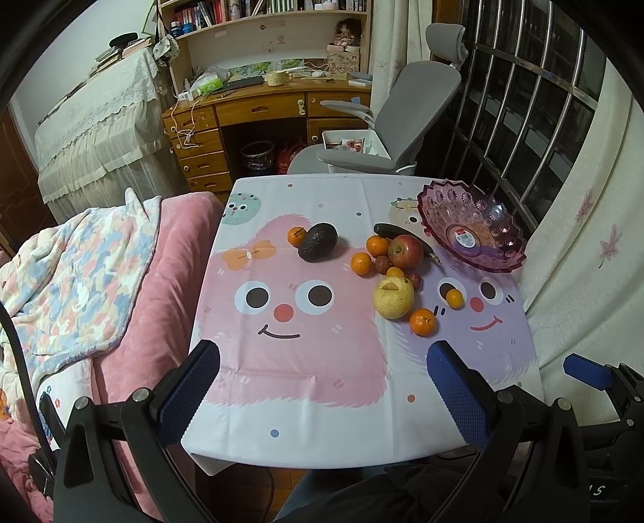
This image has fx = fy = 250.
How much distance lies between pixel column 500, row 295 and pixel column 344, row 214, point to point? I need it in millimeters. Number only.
394
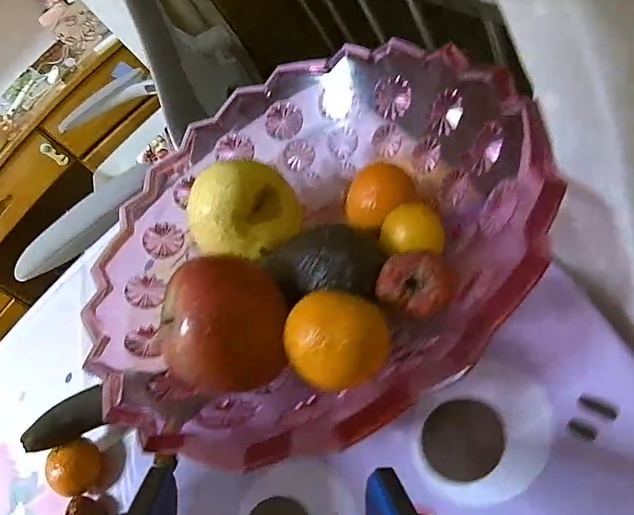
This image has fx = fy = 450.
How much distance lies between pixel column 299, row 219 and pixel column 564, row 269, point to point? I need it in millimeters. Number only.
154
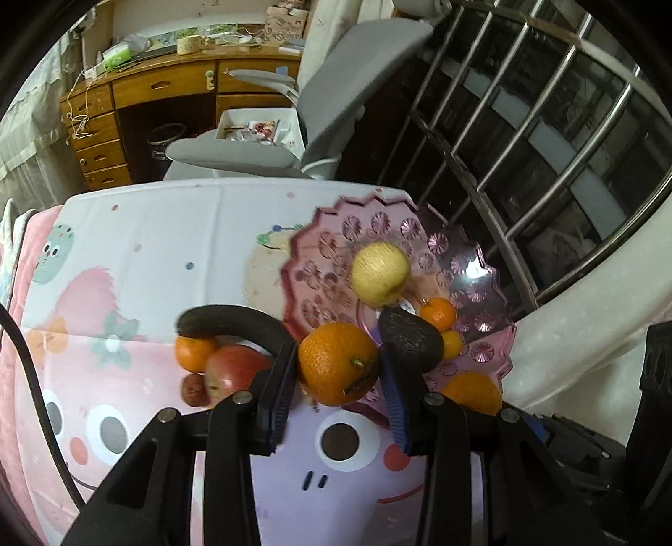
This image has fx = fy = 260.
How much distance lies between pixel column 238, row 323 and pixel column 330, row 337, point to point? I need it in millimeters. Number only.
145
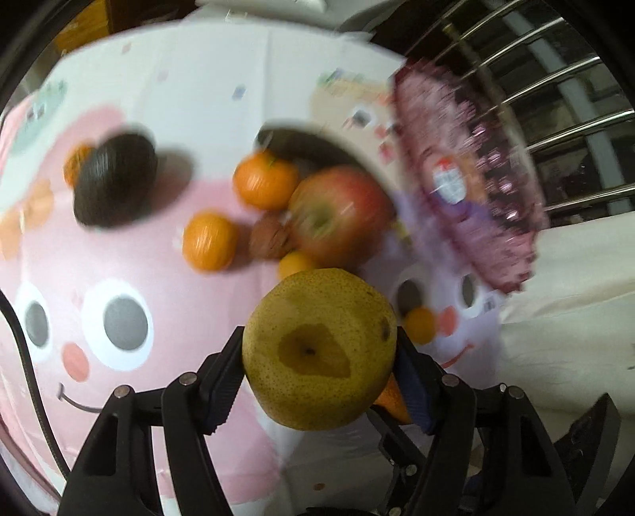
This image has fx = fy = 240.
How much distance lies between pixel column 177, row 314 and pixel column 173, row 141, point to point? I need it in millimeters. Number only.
139
